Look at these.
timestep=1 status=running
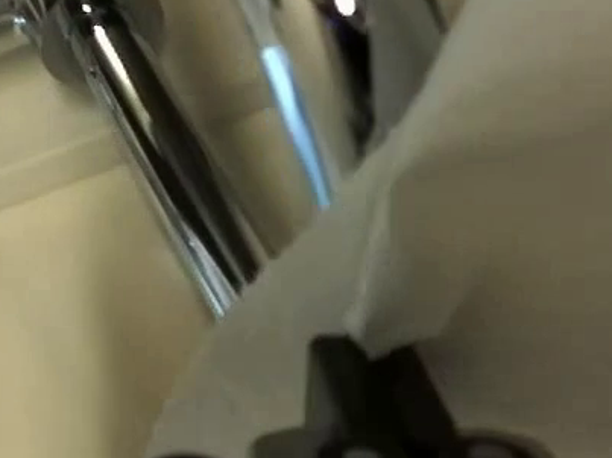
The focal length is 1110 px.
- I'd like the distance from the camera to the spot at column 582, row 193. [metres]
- About 0.175 m
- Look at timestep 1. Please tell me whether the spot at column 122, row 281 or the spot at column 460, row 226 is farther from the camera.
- The spot at column 122, row 281
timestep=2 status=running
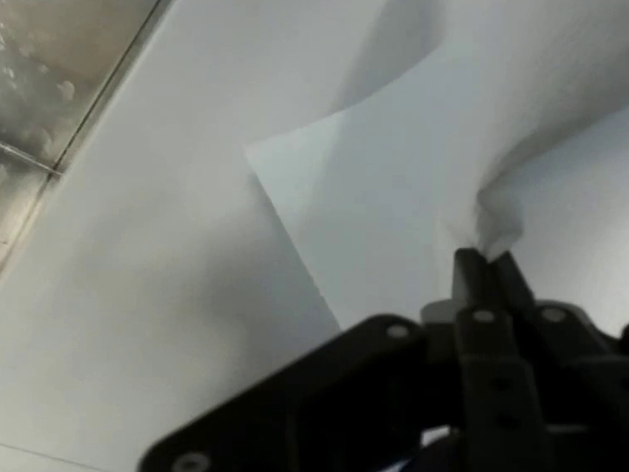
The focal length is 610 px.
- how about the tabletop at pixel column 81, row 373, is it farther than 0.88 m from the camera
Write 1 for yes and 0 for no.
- 0
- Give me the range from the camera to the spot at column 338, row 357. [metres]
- About 0.111 m
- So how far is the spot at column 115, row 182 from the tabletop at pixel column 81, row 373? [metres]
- About 0.146 m
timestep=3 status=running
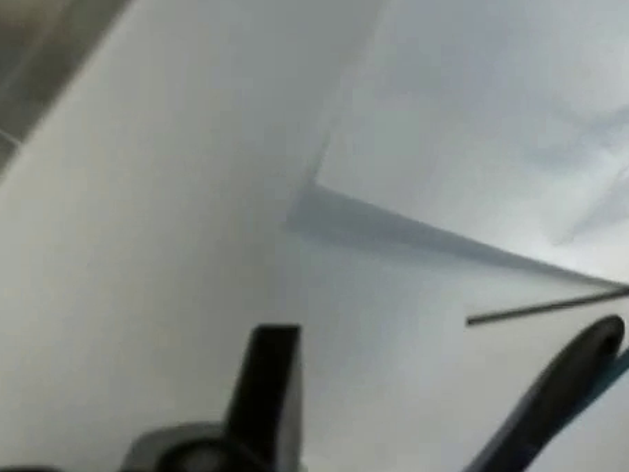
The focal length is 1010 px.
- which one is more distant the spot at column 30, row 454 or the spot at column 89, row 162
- The spot at column 30, row 454
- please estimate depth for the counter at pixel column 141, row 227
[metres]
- About 0.484 m
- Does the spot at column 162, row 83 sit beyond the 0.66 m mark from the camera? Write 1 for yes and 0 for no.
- 0
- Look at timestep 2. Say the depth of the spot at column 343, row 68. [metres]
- About 0.278 m
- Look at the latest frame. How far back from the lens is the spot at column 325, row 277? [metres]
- About 0.510 m
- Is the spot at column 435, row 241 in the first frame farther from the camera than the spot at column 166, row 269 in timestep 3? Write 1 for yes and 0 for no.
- 0
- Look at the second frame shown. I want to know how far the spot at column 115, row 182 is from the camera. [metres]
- About 0.312 m
